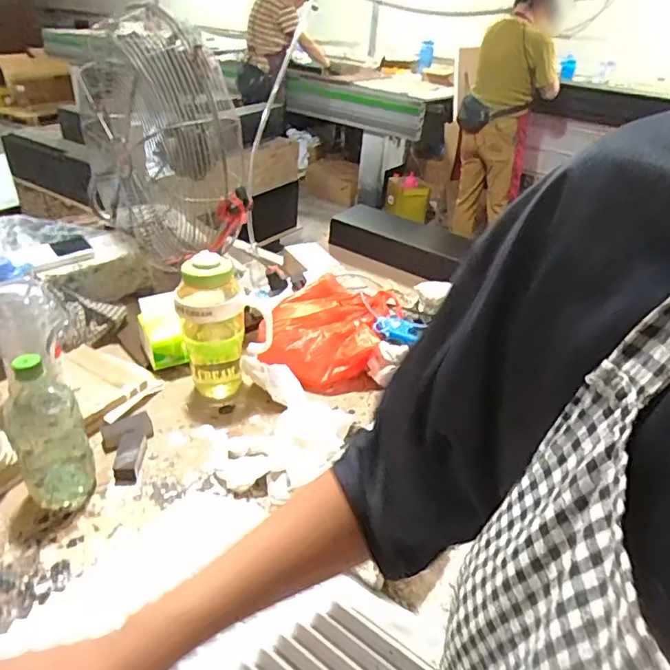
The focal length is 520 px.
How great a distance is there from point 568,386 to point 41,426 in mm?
567

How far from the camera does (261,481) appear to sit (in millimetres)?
670

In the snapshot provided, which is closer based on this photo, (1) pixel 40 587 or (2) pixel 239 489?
(1) pixel 40 587

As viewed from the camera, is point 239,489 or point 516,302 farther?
point 239,489

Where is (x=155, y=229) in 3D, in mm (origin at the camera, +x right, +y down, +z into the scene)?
(-350, -205, 1016)

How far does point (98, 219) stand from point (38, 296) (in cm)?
49.6

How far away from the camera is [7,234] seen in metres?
0.907

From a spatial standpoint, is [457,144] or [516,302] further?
[457,144]

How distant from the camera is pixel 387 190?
2.684 metres

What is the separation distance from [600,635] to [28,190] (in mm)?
2502

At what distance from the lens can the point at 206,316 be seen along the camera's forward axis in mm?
738

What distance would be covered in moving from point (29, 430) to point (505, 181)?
205.2 cm

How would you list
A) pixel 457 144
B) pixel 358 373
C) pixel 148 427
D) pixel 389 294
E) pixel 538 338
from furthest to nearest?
1. pixel 457 144
2. pixel 389 294
3. pixel 358 373
4. pixel 148 427
5. pixel 538 338

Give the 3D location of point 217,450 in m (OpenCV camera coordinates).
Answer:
(-0.162, 0.159, 0.719)

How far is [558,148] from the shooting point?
7.452 ft

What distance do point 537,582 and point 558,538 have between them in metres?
0.023

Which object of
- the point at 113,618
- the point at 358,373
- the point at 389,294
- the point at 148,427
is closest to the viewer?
the point at 113,618

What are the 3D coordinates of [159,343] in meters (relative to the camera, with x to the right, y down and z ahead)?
(-0.282, 0.014, 0.837)

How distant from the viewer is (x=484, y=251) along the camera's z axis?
0.314 m

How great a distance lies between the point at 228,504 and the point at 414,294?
556mm

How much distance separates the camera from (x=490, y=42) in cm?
193.6

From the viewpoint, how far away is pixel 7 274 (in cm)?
67.9

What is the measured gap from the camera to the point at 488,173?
7.075 ft
